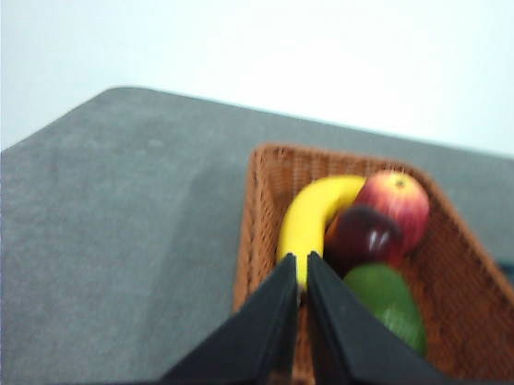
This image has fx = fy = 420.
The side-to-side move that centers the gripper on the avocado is 0.052 metres to the right.
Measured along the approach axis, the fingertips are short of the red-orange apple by 0.223 metres.
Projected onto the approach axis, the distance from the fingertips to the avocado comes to 0.104 metres.
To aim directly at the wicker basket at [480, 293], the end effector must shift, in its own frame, down.
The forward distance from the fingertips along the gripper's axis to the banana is 0.214 metres.
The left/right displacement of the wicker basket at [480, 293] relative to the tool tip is 0.130 metres to the right.
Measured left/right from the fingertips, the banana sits 0.005 metres to the right.
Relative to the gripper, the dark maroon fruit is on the right.
